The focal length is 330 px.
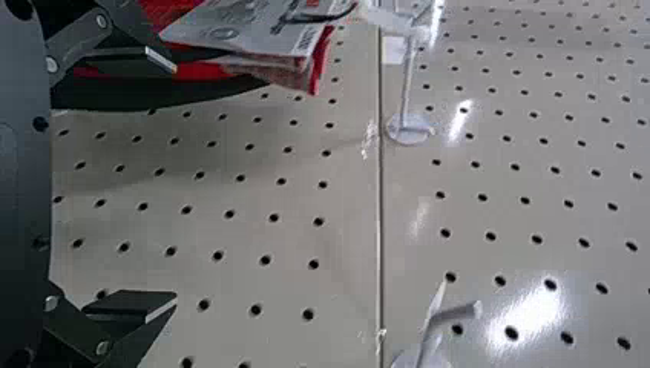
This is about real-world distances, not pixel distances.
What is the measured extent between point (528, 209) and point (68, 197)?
0.31 m

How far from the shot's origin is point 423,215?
22.2 cm

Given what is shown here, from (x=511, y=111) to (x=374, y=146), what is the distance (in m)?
0.13

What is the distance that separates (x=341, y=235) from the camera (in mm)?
212

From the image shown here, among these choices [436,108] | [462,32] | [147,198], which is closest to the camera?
[147,198]

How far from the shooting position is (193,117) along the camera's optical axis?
0.878 ft

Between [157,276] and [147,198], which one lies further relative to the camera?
[147,198]

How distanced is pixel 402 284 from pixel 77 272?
0.623 ft

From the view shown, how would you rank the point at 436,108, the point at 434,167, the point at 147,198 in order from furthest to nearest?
the point at 436,108 > the point at 434,167 > the point at 147,198

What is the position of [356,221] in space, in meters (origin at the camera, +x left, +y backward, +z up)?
(-0.017, -0.217, -0.025)

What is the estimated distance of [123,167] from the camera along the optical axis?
0.783 feet

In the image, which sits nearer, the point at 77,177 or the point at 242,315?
the point at 242,315

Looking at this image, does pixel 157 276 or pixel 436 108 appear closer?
pixel 157 276

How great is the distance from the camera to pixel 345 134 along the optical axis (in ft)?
0.86

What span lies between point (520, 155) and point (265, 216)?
0.20 meters

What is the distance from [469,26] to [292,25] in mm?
261

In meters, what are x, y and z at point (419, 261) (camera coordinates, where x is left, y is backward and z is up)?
(-0.054, -0.203, -0.048)

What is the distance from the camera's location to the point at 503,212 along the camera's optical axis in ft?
0.73

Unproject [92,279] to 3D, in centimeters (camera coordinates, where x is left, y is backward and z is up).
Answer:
(13.7, -19.0, -5.6)

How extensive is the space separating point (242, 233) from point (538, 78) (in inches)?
11.76

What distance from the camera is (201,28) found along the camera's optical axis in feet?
0.61

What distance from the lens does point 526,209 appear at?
0.23m

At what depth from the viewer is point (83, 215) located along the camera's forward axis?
21.4 centimetres
